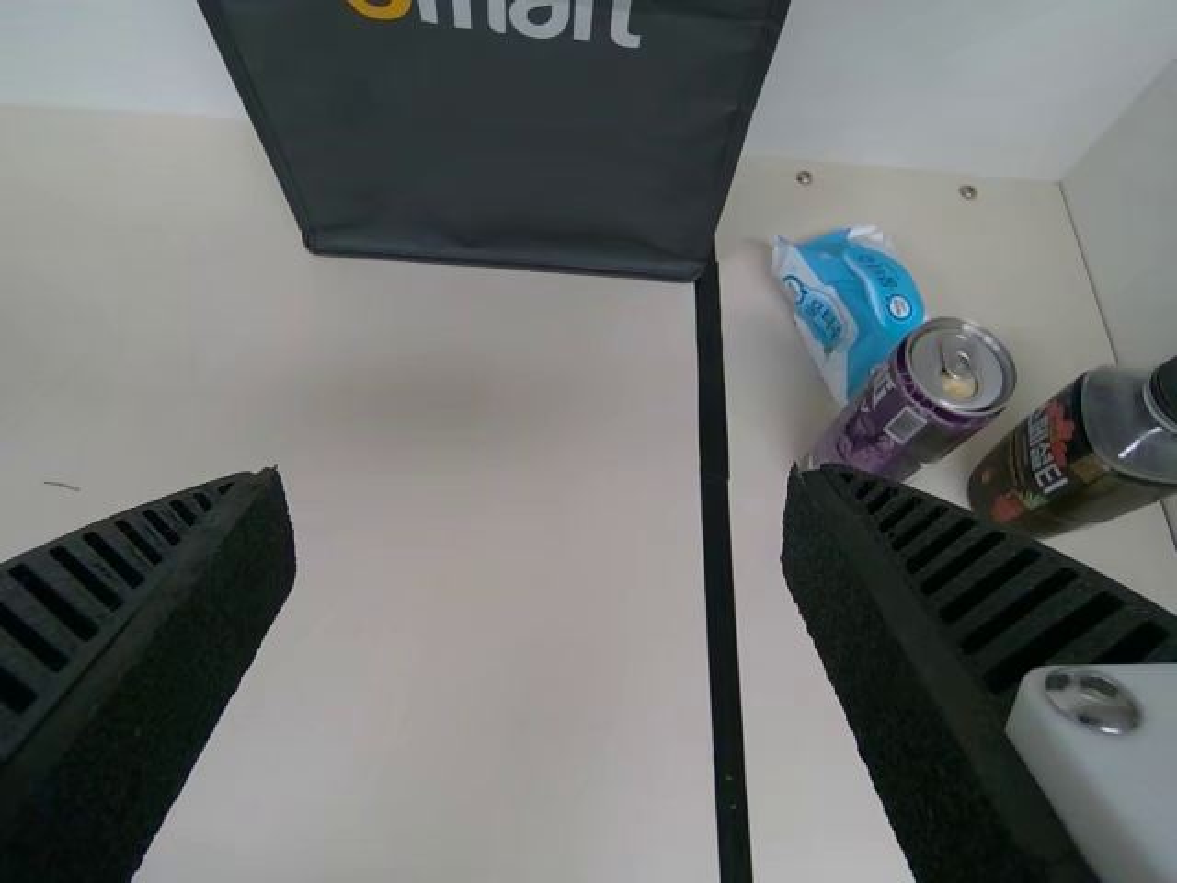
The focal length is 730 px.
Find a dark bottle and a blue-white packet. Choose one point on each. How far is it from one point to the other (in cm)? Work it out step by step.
Dark bottle: at (1089, 458), depth ≈ 37.2 cm
Blue-white packet: at (856, 298), depth ≈ 47.2 cm
Offset in the image plane ≈ 13.3 cm
Depth offset = 47.2 − 37.2 = 10.0 cm
Distance = √(offset in the image plane² + depth offset²) = √(13.3² + 10.0²) = 16.6 cm
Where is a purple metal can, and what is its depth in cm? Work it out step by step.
Pixel: (946, 381)
Edge pixels: (871, 375), (950, 450)
Span in the image = √((950 − 871)² + (450 − 375)²) = 109 px
Physical span ≈ 5.3 cm
Distance = focal length × physical span / span in the image = 730 × 5.3 / 109 = 35.5 cm
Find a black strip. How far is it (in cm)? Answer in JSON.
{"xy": [708, 322], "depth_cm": 52.0}
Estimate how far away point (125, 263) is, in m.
0.502
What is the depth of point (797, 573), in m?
0.108
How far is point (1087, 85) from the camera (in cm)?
52.8
